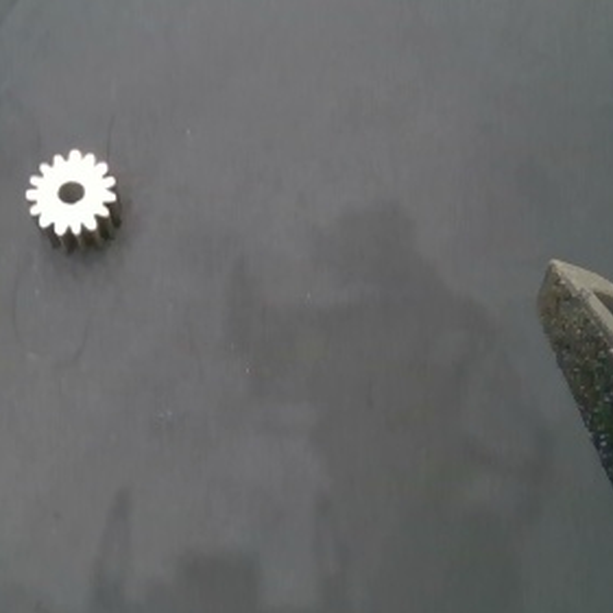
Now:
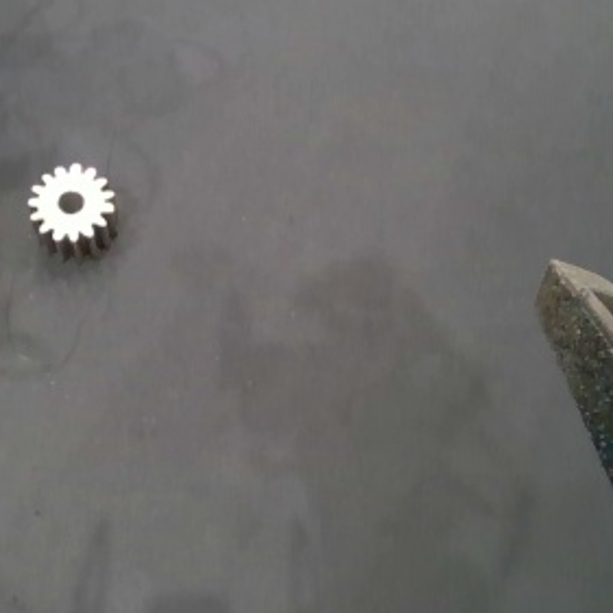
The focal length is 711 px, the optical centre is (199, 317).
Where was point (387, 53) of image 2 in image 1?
[394, 12]
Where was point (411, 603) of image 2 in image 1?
[442, 589]
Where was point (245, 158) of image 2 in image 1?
[250, 134]
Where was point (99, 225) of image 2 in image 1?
[101, 215]
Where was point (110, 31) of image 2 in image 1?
[101, 7]
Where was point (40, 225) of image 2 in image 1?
[40, 219]
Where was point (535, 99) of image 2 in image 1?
[554, 52]
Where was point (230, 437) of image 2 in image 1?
[248, 427]
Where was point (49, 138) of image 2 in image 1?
[45, 125]
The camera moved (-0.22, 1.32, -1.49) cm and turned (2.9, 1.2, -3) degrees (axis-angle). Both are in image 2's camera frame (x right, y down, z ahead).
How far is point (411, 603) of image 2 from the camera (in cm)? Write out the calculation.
Same point in image 1: (442, 589)
Lens distortion: small
Corrected for the turn = (442, 589) rotated by (-2.9, -1.2, 3) degrees = (415, 641)
Disparity in y = 641 - 603 = 38 px
Pixels from centre = 641 - 317 = 324 px
Depth = (focal length * move down - pixels from centre * move ahead) / disparity = (711 * 1.32 - 324 * (-1.49)) / 38 = (938.52 - (-482.76)) / 38 = 1421.28 / 38 = 37.4 cm
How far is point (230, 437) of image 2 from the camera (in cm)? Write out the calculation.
Same point in image 1: (248, 427)
Lens distortion: small
Corrected for the turn = (248, 427) rotated by (-2.9, -1.2, 3) degrees = (227, 466)
Disparity in y = 466 - 437 = 29 px
Pixels from centre = 466 - 317 = 149 px
Depth = (focal length * move down - pixels from centre * move ahead) / disparity = (711 * 1.32 - 149 * (-1.49)) / 29 = (938.52 - (-222.01)) / 29 = 1160.53 / 29 = 40.0 cm
